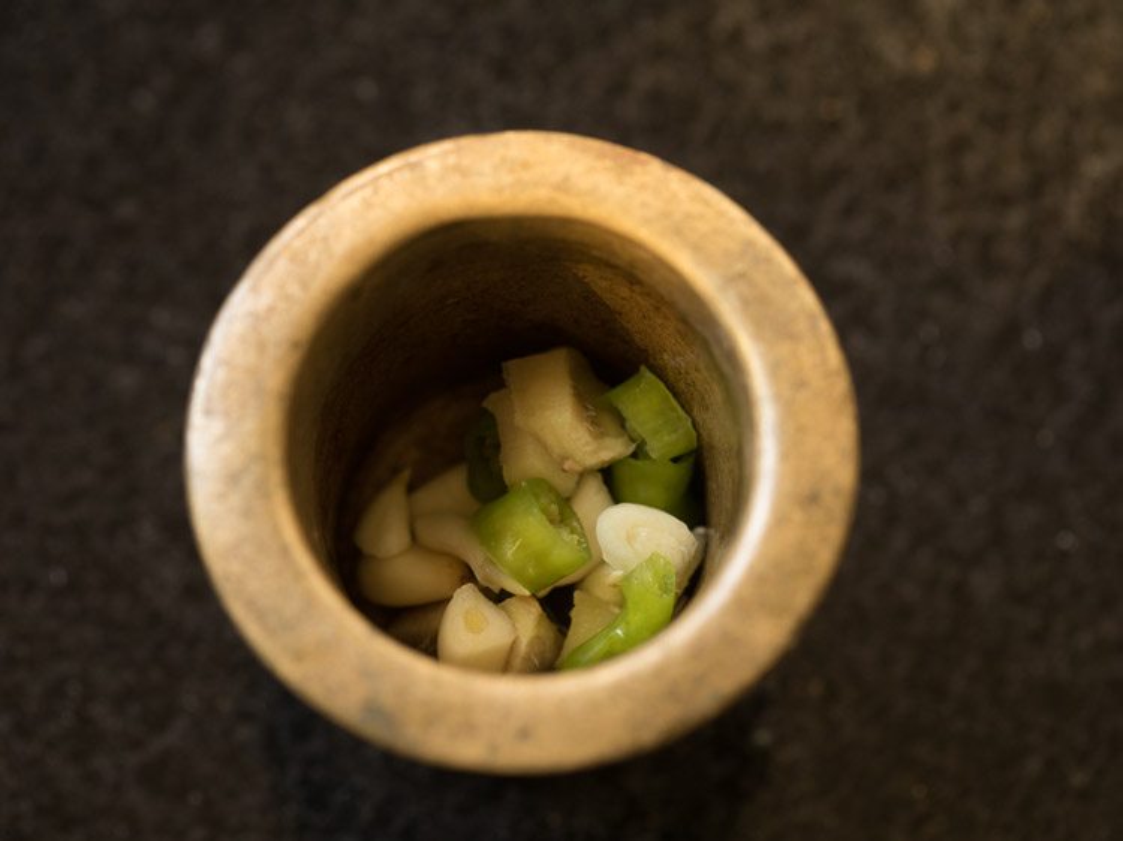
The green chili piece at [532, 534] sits 33 cm from the camera.
